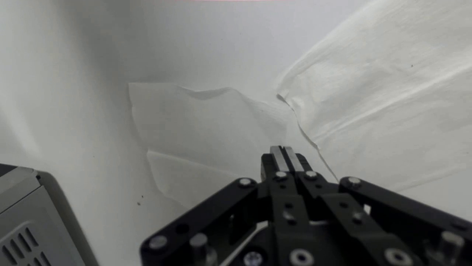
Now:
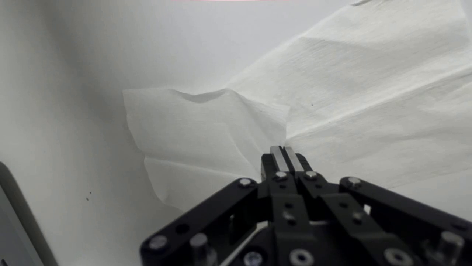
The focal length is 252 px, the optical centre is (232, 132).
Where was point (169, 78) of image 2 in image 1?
[235, 58]
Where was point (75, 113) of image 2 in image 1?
[128, 110]
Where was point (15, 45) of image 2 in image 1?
[65, 45]
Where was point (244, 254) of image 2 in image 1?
on the gripper
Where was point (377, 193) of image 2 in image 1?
on the gripper
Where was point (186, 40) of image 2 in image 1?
[258, 10]
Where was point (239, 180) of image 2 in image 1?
on the gripper
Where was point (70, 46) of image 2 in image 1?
[124, 37]
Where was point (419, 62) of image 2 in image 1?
out of view
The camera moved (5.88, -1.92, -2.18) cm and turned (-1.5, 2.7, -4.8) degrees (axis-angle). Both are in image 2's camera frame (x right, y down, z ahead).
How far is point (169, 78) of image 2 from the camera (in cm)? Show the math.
In image 1: (235, 58)
Lens distortion: small
Corrected for the turn = (235, 58) rotated by (1.5, -2.7, 4.8) degrees = (230, 51)
Parallax in x = 230 - 169 = 61 px
Pixels from centre = 230 - 232 = -2 px
Depth = (focal length · move right - pixels from centre · move ahead) / parallax = (252 · 5.88 - (-2) · (-2.18)) / 61 = (1481.76 - 4.36) / 61 = 1477.4 / 61 = 24.2 cm
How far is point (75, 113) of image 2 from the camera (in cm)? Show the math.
In image 1: (128, 110)
Lens distortion: small
Corrected for the turn = (128, 110) rotated by (1.5, -2.7, 4.8) degrees = (116, 93)
Parallax in x = 116 - 75 = 41 px
Pixels from centre = 116 - 232 = -116 px
Depth = (focal length · move right - pixels from centre · move ahead) / parallax = (252 · 5.88 - (-116) · (-2.18)) / 41 = (1481.76 - 252.88) / 41 = 1228.88 / 41 = 30.0 cm
